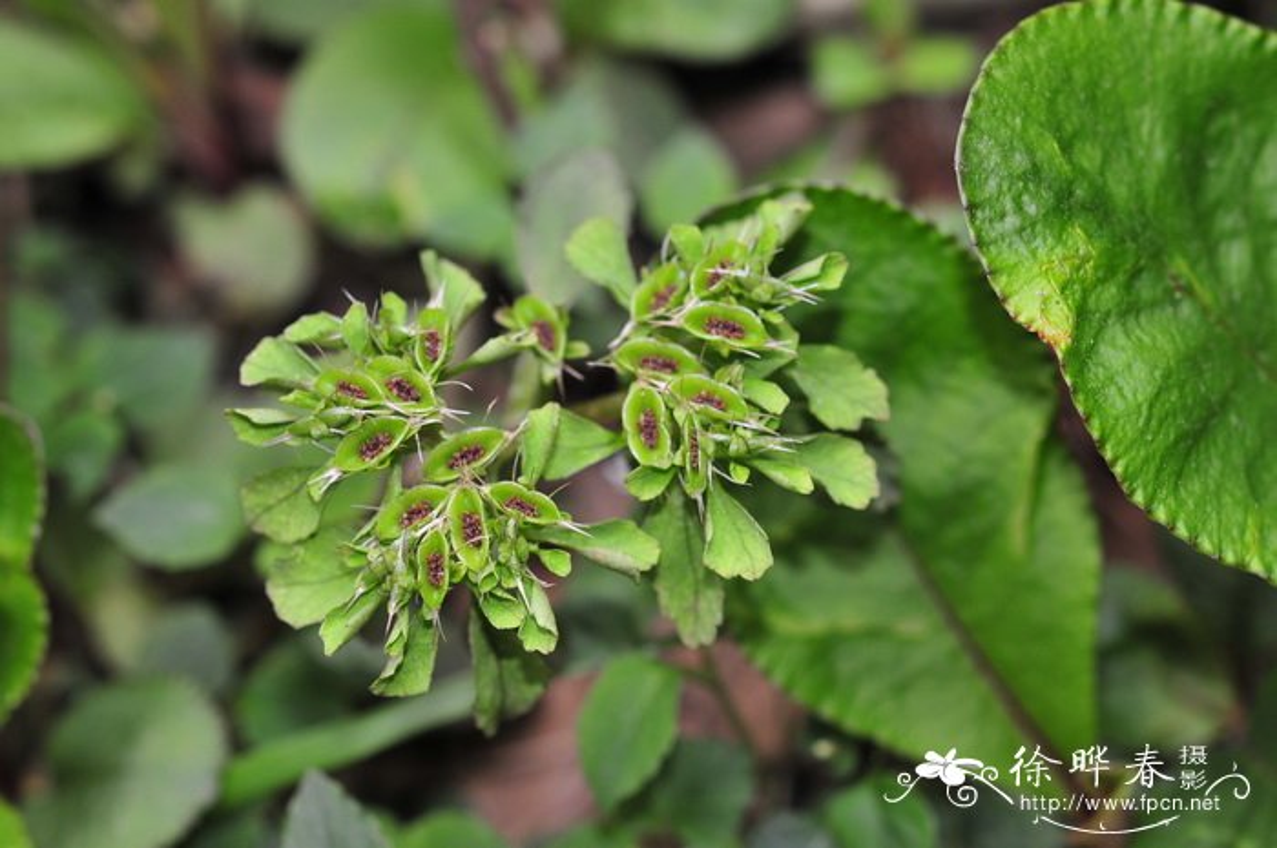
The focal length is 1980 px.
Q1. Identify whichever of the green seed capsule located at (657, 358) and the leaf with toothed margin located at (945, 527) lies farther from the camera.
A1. leaf with toothed margin

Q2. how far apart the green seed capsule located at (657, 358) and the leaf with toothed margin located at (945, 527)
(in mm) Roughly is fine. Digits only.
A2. 35

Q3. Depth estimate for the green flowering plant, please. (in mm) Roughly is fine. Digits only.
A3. 127

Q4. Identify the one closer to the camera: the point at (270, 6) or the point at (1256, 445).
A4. point at (1256, 445)

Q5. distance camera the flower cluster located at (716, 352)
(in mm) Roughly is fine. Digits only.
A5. 128

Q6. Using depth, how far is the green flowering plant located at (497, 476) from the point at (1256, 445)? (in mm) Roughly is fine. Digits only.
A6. 54

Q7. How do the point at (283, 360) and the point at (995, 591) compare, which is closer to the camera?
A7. point at (283, 360)

